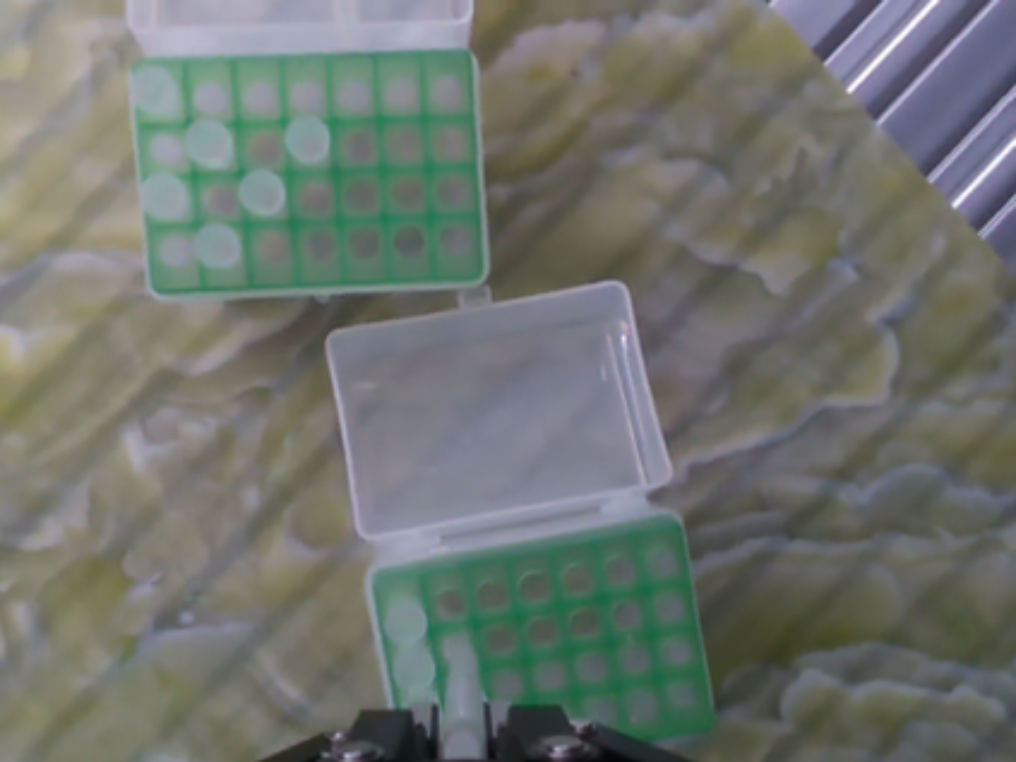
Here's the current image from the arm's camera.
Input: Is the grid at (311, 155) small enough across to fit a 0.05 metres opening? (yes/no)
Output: No.
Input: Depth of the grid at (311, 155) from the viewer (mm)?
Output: Around 380 millimetres.
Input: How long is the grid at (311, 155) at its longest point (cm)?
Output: Around 12.0 centimetres.
